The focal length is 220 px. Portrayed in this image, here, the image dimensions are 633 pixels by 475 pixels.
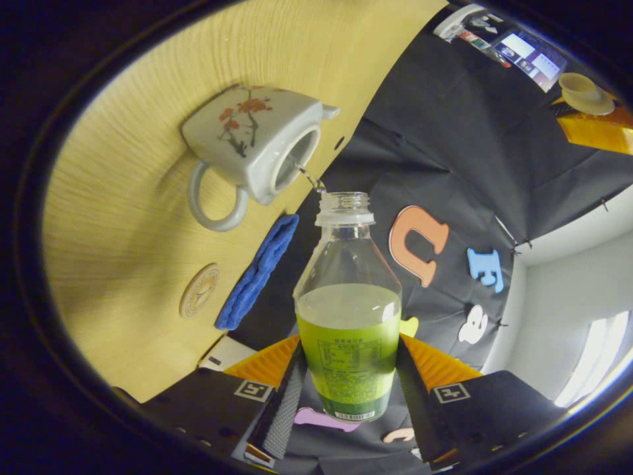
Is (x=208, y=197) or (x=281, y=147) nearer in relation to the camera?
(x=281, y=147)

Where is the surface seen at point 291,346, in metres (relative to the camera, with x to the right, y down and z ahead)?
(-0.019, 0.075, 0.114)

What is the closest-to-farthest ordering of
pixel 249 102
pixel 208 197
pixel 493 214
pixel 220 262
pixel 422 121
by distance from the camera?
pixel 249 102 → pixel 208 197 → pixel 220 262 → pixel 422 121 → pixel 493 214

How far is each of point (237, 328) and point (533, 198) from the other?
1.62 m

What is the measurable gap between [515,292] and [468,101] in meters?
1.99

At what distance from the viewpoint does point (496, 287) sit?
922 mm

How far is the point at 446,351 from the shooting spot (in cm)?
74.2

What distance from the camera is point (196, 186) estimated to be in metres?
0.11

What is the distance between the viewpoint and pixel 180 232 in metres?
0.17

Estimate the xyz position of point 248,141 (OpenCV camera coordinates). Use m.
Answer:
(-0.033, -0.049, 0.084)

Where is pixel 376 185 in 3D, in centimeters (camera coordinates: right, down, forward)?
(24.3, -24.9, 82.6)

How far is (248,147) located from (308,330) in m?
0.10

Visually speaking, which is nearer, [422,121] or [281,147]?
[281,147]

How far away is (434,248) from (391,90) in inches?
32.96

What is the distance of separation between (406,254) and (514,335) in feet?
6.23

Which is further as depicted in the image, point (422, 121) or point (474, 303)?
point (474, 303)

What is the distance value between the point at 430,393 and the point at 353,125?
0.81 metres

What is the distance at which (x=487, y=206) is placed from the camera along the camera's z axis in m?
0.95

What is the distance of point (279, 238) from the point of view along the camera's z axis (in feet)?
1.58

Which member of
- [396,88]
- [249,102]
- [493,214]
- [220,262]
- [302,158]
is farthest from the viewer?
[493,214]

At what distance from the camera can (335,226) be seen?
0.10 metres

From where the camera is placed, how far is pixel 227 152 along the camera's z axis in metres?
0.09

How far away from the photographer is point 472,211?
955 millimetres
